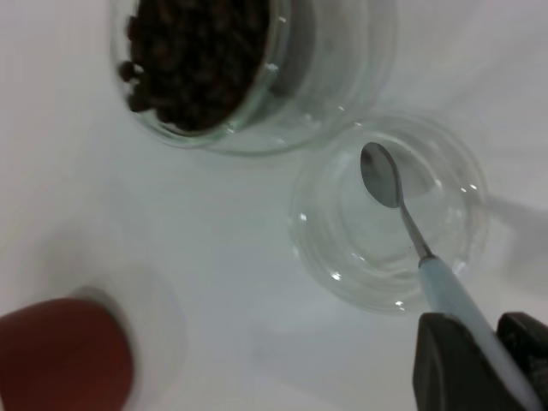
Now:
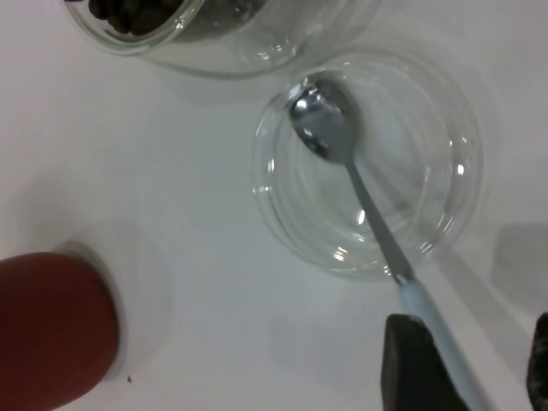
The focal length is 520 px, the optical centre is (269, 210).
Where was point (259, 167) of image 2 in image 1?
[276, 220]
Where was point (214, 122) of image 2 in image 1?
[233, 180]
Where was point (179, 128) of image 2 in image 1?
[199, 184]
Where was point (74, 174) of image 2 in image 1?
[91, 223]
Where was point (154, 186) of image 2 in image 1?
[173, 235]
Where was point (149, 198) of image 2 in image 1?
[168, 246]
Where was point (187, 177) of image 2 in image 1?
[206, 228]
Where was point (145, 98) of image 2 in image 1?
[167, 156]
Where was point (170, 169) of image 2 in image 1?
[190, 220]
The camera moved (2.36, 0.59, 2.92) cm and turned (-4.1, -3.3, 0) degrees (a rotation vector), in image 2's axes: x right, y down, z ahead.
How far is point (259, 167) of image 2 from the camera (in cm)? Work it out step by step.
Match in image 1: (276, 220)
Lens distortion: small
Without the rotation = (276, 220) rotated by (4.1, 3.3, 0) degrees = (306, 183)
Disparity in x = 306 − 259 = 47 px
Pixels from centre = 306 − 269 = 37 px
Depth = (focal length × move right − pixels from centre × move ahead) / disparity = (520 × 2.36 − 37 × 2.92) / 47 = (1227.2 − 108.04) / 47 = 1119.16 / 47 = 23.8 cm
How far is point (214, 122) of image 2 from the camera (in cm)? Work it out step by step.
Match in image 1: (233, 180)
Lens distortion: small
Without the rotation = (233, 180) rotated by (4.1, 3.3, 0) degrees = (263, 143)
Disparity in x = 263 − 214 = 49 px
Pixels from centre = 263 − 269 = -6 px
Depth = (focal length × move right − pixels from centre × move ahead) / disparity = (520 × 2.36 − (-6) × 2.92) / 49 = (1227.2 − (-17.52)) / 49 = 1244.72 / 49 = 25.4 cm
